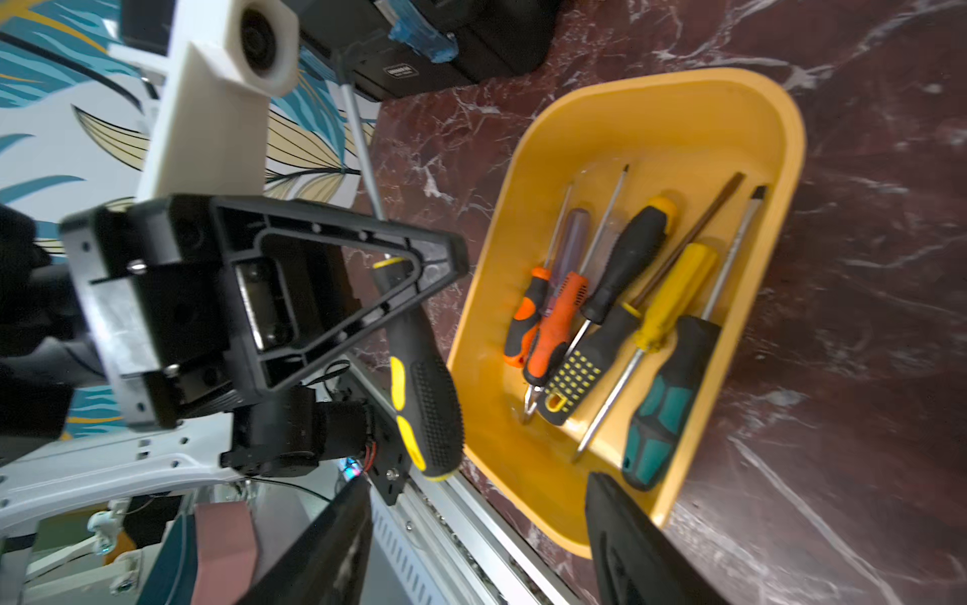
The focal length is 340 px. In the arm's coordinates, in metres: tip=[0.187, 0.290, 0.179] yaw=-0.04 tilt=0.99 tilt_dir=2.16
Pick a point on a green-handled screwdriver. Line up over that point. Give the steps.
Green-handled screwdriver: at (666, 413)
Going straight down, the gripper lands at: (641, 447)
Error right in the image ≈ 0.015 m
Error up in the image ≈ 0.018 m
Image right, in the arm's axes = (cos(yaw), sin(yaw)) = (cos(-0.04), sin(-0.04)) = (0.999, -0.040)
Image up, in the arm's axes = (-sin(yaw), cos(yaw)) = (0.040, 0.999)
Move = error right * image right + error up * image up = 0.015 * (0.999, -0.040) + 0.018 * (0.040, 0.999) = (0.016, 0.017) m
Goal = tip + move = (0.187, 0.290) + (0.016, 0.017) = (0.203, 0.307) m
Length of the move = sqrt(0.016^2 + 0.017^2) = 0.023 m
Already lined up (within 0.02 m)? 0.023 >= 0.02, so no
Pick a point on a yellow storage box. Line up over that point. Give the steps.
Yellow storage box: at (791, 135)
Going straight down, the gripper lands at: (641, 447)
Error right in the image ≈ 0.088 m
Error up in the image ≈ 0.125 m
Image right, in the arm's axes = (cos(yaw), sin(yaw)) = (cos(-0.04), sin(-0.04)) = (0.999, -0.040)
Image up, in the arm's axes = (-sin(yaw), cos(yaw)) = (0.040, 0.999)
Move = error right * image right + error up * image up = 0.088 * (0.999, -0.040) + 0.125 * (0.040, 0.999) = (0.093, 0.121) m
Goal = tip + move = (0.187, 0.290) + (0.093, 0.121) = (0.280, 0.411) m
Length of the move = sqrt(0.093^2 + 0.121^2) = 0.153 m
Already lined up (within 0.02 m)? 0.153 >= 0.02, so no
